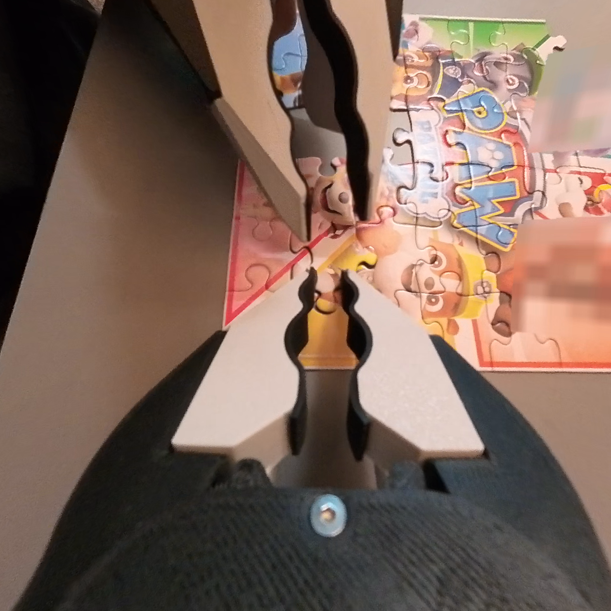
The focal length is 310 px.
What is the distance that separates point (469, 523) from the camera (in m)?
0.048

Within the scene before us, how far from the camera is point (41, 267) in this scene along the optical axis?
0.171m

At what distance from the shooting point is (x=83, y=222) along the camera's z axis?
0.578 feet

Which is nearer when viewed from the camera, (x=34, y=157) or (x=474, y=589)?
(x=474, y=589)

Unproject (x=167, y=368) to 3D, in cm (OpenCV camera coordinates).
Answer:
(-6.5, 3.0, 15.5)

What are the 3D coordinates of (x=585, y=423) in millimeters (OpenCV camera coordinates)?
(133, 55, 138)

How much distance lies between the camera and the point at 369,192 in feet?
0.466

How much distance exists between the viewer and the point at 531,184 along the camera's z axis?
168mm

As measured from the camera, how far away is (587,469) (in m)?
0.133

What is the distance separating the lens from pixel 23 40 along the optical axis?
0.666 ft

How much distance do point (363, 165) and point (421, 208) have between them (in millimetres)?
52

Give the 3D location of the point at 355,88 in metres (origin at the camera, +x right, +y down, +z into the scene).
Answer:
(0.020, -0.087, 0.121)

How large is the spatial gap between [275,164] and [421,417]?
0.335ft

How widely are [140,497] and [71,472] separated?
0.119m

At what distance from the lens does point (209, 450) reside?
0.215 ft

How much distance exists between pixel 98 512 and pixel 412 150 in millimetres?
201

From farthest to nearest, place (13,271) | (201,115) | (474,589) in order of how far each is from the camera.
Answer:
(13,271), (201,115), (474,589)

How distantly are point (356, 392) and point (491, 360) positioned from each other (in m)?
0.107

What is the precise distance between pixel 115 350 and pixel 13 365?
1.82 inches

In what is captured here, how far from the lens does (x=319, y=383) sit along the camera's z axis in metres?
0.150

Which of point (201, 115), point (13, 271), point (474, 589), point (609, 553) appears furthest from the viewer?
point (13, 271)

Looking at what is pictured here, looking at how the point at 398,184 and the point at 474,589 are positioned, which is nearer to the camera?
the point at 474,589

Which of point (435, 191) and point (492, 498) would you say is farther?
point (435, 191)
